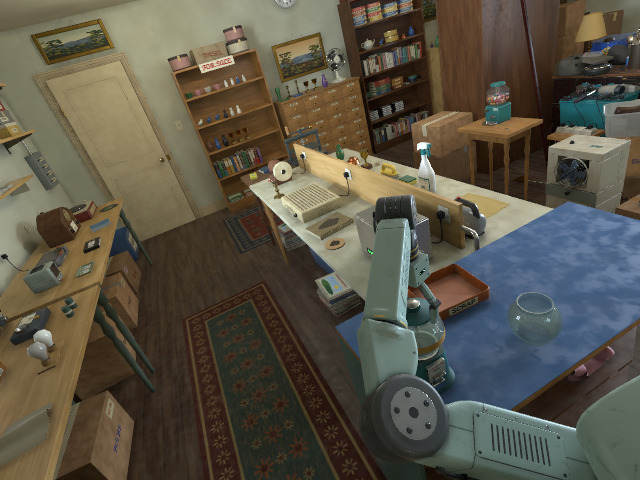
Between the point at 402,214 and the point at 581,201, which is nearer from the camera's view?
the point at 402,214

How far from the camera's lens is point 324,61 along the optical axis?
477.8cm

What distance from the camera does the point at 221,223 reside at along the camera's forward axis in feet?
14.74

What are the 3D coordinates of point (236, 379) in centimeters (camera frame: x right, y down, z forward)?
(-51.8, 86.5, 218.9)

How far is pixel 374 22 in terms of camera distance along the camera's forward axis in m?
4.58

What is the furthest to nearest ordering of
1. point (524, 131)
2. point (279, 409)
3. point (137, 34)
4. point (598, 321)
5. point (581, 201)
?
point (137, 34)
point (524, 131)
point (581, 201)
point (279, 409)
point (598, 321)

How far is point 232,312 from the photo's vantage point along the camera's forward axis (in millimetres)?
2798

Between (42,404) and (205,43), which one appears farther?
(205,43)

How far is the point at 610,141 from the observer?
87.25 inches

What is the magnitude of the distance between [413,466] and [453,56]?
367.7 cm

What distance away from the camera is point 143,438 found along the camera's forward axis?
1.99m

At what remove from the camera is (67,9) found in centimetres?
336.0

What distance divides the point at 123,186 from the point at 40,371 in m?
3.40

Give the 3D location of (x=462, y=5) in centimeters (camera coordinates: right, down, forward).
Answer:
(128.2, -211.0, 317.7)

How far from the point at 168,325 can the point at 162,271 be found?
104.3 cm

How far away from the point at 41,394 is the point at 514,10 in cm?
424.6

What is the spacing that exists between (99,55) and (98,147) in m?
0.98

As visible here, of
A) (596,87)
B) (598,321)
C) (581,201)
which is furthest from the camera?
(596,87)

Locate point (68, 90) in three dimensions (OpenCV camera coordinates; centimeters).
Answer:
(-269.8, -160.4, 378.7)

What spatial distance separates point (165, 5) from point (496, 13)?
3.40 m

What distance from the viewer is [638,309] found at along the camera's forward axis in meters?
0.91

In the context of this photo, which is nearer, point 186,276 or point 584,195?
point 584,195

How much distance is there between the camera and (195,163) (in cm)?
460.1
